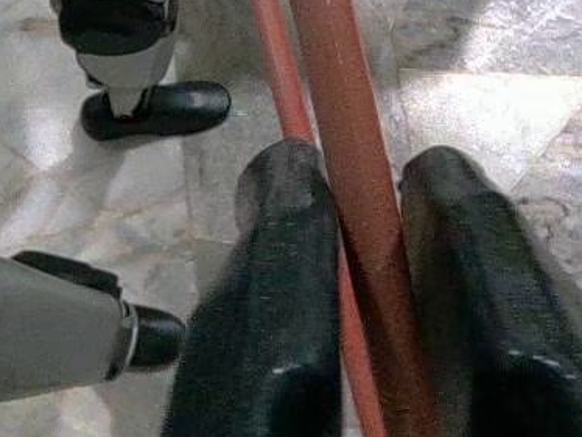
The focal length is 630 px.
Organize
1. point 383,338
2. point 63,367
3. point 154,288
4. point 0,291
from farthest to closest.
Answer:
1. point 154,288
2. point 63,367
3. point 0,291
4. point 383,338

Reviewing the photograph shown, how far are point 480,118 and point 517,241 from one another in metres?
0.822

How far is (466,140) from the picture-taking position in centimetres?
83.6

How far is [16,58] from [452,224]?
880mm

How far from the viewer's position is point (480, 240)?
0.069 metres

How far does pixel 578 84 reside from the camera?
0.866 meters

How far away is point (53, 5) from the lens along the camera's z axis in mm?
466

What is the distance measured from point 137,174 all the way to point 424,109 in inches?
15.26

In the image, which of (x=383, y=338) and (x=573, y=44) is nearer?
(x=383, y=338)

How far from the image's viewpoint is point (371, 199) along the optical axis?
87 mm

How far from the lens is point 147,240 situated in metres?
0.798

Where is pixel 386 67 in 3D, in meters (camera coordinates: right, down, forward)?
(0.131, -0.208, 0.851)

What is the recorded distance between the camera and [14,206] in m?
0.796

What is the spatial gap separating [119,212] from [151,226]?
4.4cm

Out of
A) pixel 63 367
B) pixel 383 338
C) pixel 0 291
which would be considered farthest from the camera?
pixel 63 367

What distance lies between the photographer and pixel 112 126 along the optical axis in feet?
2.577

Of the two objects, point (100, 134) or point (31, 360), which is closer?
point (31, 360)

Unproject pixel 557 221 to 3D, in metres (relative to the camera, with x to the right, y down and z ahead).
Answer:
(0.355, 0.004, 0.827)

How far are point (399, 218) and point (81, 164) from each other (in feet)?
2.555

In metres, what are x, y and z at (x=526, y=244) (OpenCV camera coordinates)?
(0.026, 0.003, 0.069)

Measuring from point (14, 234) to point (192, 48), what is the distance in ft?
1.071

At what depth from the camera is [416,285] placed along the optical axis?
0.275ft

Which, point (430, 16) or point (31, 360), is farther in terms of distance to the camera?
point (430, 16)
